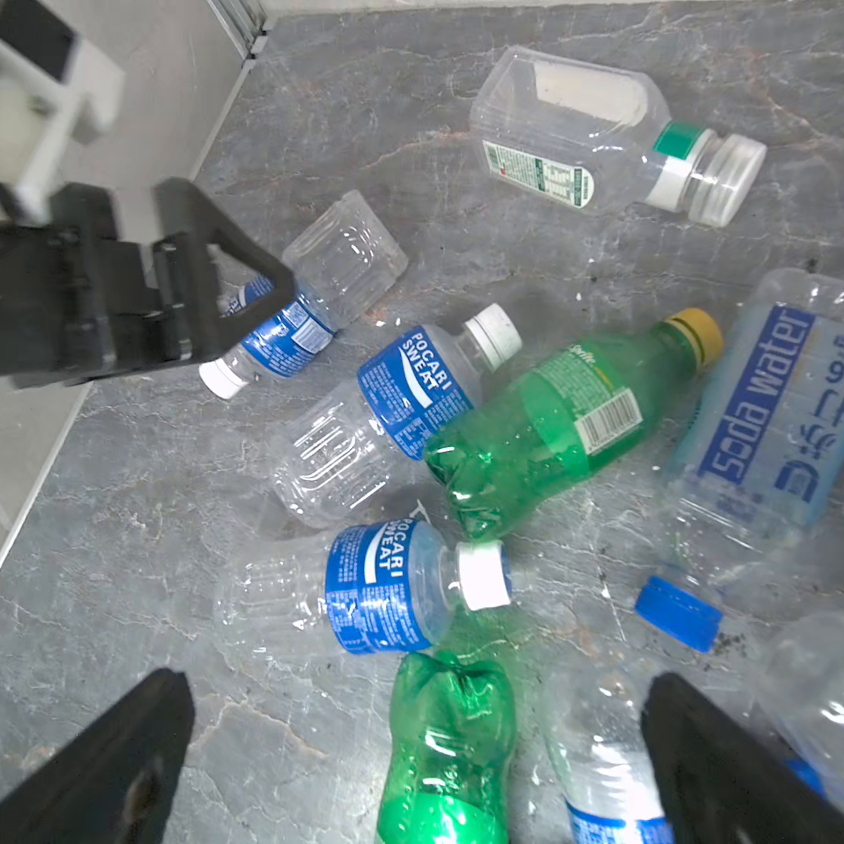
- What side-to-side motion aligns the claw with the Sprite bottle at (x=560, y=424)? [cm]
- right: 7.0 cm
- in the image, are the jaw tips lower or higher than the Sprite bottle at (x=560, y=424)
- lower
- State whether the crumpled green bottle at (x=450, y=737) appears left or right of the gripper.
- right
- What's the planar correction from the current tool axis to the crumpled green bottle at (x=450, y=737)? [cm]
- right: 1.7 cm, down: 12.6 cm
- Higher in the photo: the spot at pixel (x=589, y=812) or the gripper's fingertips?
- the gripper's fingertips
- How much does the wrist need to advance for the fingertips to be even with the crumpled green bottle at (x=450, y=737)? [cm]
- 6.8 cm
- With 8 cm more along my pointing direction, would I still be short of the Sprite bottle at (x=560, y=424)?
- yes
